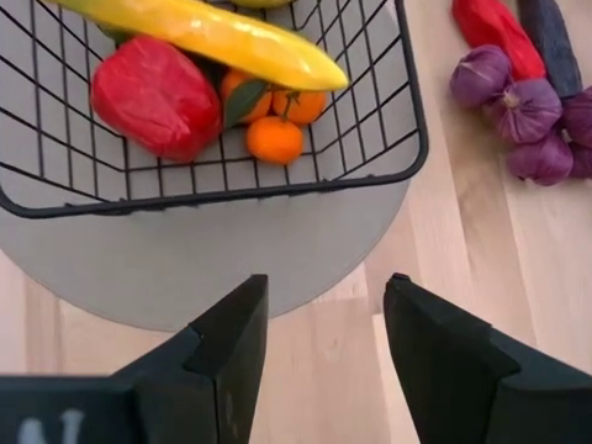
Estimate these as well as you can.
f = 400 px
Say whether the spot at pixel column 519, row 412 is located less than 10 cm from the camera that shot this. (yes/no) Yes
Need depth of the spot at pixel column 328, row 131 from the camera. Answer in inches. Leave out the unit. 13.6
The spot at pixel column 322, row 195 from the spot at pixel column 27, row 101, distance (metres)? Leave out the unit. 0.247
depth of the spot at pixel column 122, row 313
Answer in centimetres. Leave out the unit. 29.9
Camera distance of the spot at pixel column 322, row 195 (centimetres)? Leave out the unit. 33.5
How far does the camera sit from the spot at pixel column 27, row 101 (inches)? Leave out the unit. 12.2
